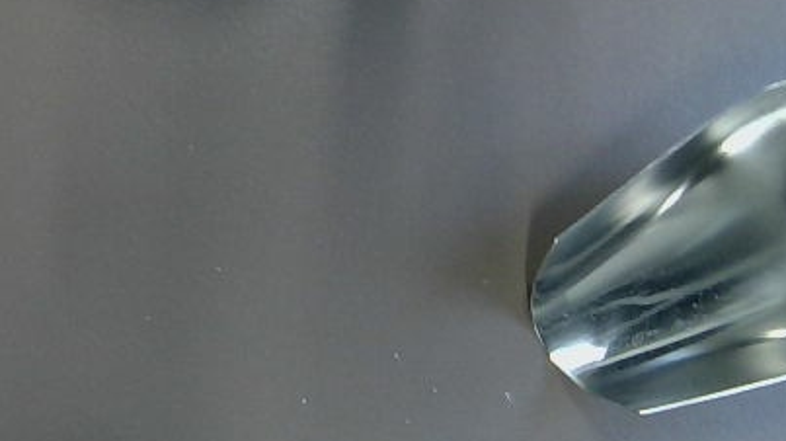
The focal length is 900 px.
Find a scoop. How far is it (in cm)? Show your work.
Location: (749, 264)
Edge pixels: (702, 129), (772, 381)
Size in the image = √((772 - 702)² + (381 - 129)²) = 262 px
Actual size ≈ 9.2 cm
Depth = focal length · actual size / size in the image = 900 · 9.2 / 262 = 31.6 cm
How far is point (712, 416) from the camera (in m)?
0.336
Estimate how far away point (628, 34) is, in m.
0.354
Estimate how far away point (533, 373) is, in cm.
33.3
